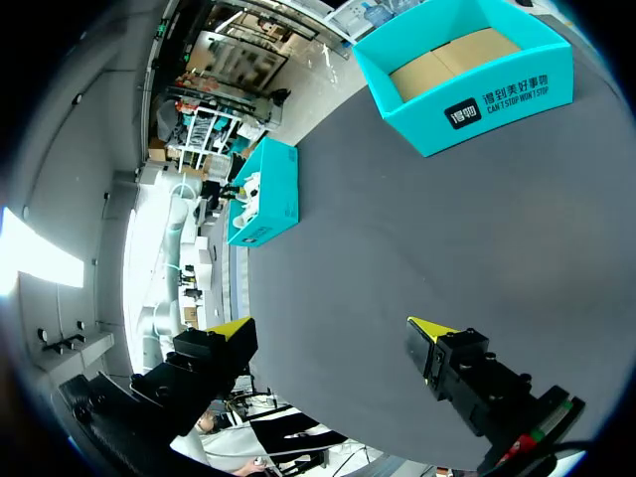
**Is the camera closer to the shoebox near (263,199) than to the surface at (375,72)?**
No.

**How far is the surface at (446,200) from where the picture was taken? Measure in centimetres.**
31 cm.

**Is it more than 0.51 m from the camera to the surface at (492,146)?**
No.

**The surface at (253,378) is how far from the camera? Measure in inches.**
65 in.

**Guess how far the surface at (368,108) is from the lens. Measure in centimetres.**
46 cm.

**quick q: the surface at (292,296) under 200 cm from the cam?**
Yes.

